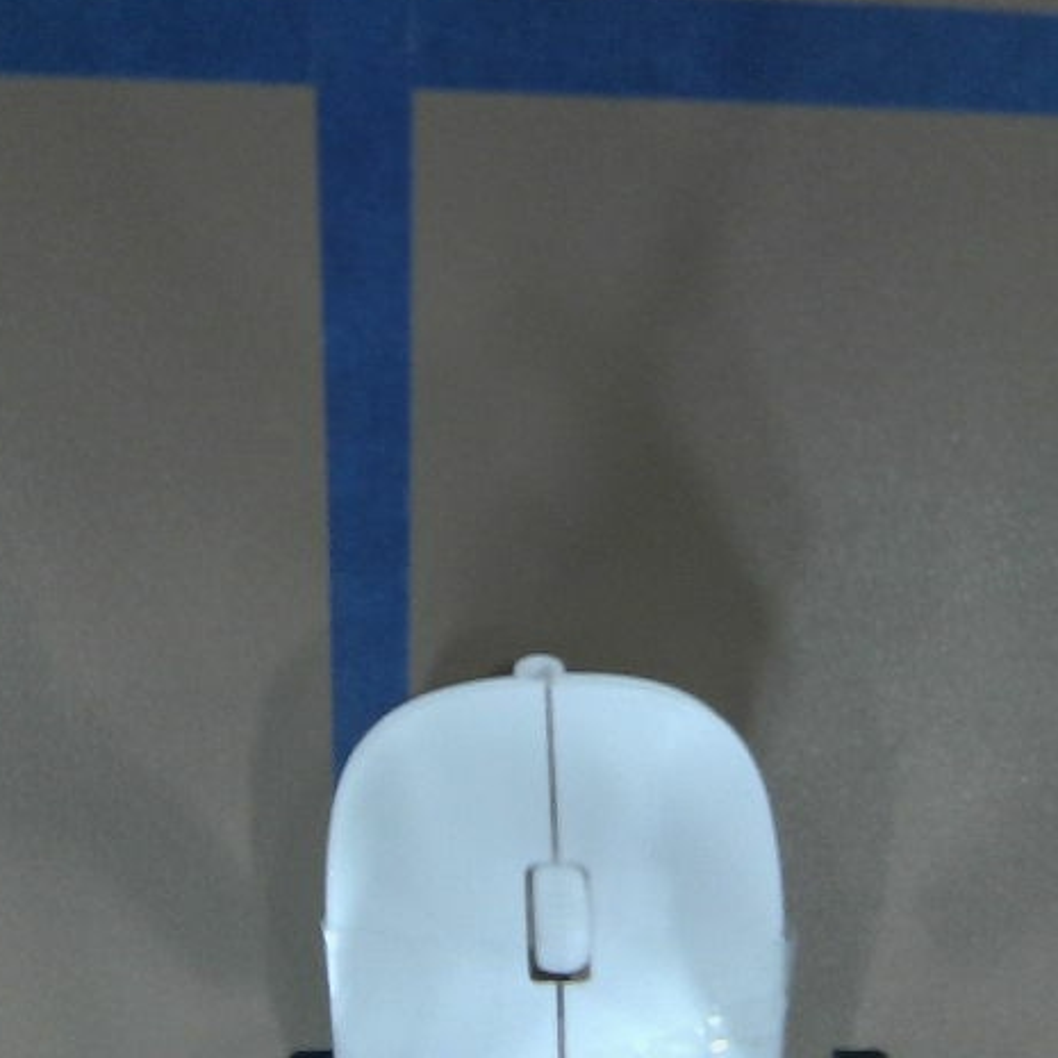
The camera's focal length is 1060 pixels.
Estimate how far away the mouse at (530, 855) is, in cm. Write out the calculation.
Real size ≈ 5.8 cm
Edge pixels: (328, 855), (777, 855)
Size in the image = 777 - 328 = 449 px
Distance from the camera = focal length × real size / size in the image = 1060 × 5.8 / 449 = 13.7 cm
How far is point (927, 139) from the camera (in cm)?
11.4
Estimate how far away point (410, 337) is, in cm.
12.0
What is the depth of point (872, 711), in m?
0.141
